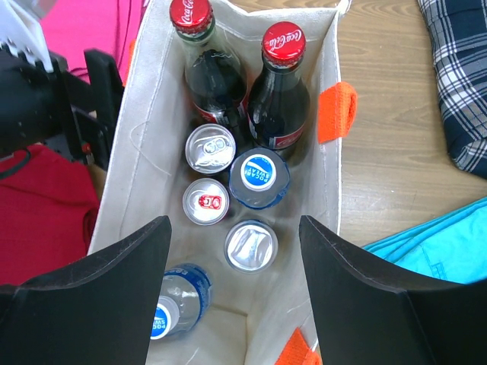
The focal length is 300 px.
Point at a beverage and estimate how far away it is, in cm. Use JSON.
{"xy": [259, 172], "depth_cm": 25.2}
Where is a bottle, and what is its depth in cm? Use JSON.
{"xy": [279, 95], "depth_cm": 23.1}
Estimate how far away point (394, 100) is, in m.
0.459
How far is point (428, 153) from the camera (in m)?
0.447
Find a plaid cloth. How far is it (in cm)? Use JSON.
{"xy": [455, 22], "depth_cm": 42.7}
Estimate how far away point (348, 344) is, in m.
0.079
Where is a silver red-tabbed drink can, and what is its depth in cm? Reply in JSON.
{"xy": [205, 198], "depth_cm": 32.8}
